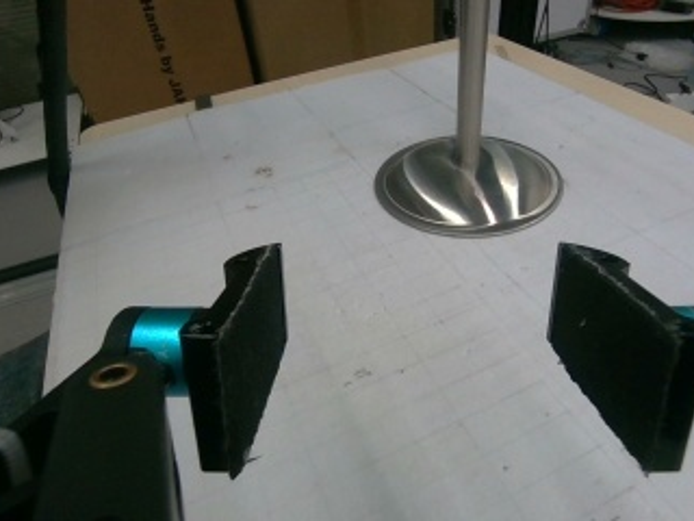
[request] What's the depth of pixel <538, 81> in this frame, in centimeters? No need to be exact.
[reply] ~52 cm
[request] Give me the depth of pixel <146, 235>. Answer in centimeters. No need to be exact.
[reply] ~37 cm
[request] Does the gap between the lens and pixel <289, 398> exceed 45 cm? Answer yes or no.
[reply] No
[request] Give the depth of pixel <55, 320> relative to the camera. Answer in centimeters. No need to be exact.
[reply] ~31 cm
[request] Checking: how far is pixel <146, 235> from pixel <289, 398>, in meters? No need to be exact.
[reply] ~0.20 m
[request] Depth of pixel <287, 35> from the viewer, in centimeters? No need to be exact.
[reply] ~176 cm
